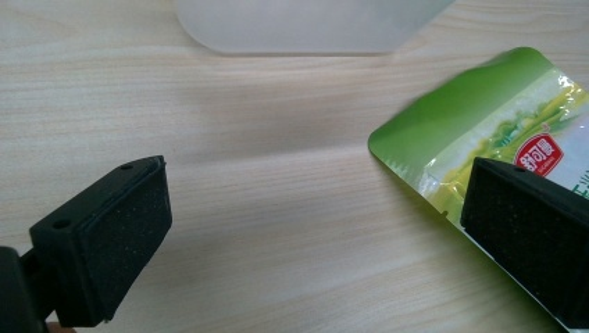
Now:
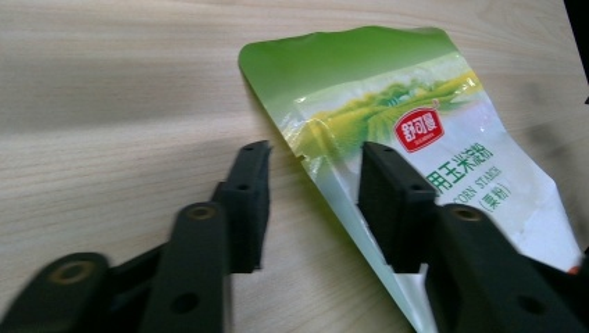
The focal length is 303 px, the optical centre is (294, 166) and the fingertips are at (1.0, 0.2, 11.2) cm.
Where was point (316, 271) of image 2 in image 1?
[435, 267]
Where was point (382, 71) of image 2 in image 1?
[487, 114]
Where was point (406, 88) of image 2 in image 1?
[513, 123]
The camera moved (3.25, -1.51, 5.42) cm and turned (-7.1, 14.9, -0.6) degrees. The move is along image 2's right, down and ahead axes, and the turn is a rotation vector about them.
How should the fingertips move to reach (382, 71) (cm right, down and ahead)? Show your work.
Match in image 1: (487, 114)
Lens distortion: too large to triangulate
Depth by eye ~ 16.3 cm
Right of the camera = (x - centre x) * depth / focal length = (382 - 294) * 16.3 / 303 = 4.7 cm
Down from the camera = (y - centre y) * depth / focal length = (71 - 166) * 16.3 / 303 = -5.1 cm
Offset = (right, down, depth) - fingertips = (4.7, -5.1, 16.3) - (1.0, 0.2, 11.2) = (3.7, -5.3, 5.1) cm
Between the fingers? no
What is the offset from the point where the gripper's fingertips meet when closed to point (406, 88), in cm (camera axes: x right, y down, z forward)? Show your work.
Match in image 1: (513, 123)
Lens distortion: too large to triangulate
Depth by eye ~ 16.7 cm
Right of the camera = (x - centre x) * depth / focal length = (406 - 294) * 16.7 / 303 = 6.2 cm
Down from the camera = (y - centre y) * depth / focal length = (88 - 166) * 16.7 / 303 = -4.3 cm
Offset = (right, down, depth) - fingertips = (6.2, -4.3, 16.7) - (1.0, 0.2, 11.2) = (5.2, -4.5, 5.5) cm
Between the fingers? no
